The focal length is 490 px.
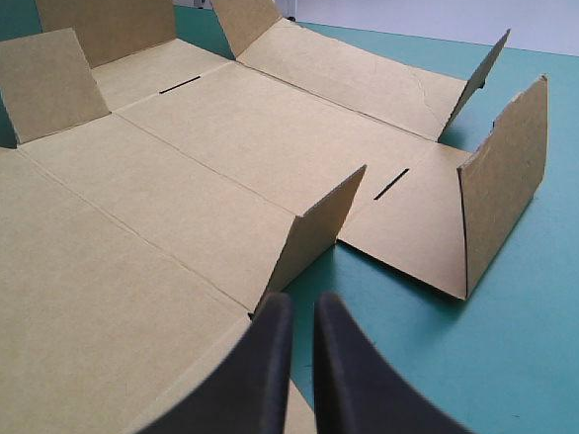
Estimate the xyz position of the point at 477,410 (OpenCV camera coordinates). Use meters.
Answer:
(0.107, 0.110, 0.282)

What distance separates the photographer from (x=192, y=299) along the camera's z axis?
32.7cm

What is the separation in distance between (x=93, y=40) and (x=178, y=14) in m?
0.192

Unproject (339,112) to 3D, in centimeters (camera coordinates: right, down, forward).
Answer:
(5.4, -11.2, 51.9)

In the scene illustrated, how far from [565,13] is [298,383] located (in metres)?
0.822

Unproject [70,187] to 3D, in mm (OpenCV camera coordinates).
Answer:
(-178, -24, 402)

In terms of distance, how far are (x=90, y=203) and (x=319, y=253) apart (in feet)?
0.608

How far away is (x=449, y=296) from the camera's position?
342 mm

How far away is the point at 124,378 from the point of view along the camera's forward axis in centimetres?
28.3

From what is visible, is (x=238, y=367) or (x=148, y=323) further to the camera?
(x=148, y=323)

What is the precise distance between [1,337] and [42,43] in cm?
26.3

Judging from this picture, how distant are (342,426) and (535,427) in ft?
0.855

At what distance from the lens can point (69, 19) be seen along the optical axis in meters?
0.505

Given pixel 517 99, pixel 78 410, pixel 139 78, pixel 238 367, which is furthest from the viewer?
pixel 139 78

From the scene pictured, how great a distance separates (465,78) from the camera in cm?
59.8

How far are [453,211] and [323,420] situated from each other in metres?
0.342

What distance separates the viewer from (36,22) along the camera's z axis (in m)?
0.638

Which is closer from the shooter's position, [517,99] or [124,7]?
[517,99]

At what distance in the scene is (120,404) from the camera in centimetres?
27.2

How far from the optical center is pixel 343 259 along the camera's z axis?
1.192ft

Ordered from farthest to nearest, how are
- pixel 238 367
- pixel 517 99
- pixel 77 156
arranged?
pixel 77 156 > pixel 517 99 > pixel 238 367

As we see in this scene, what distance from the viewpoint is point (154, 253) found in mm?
354
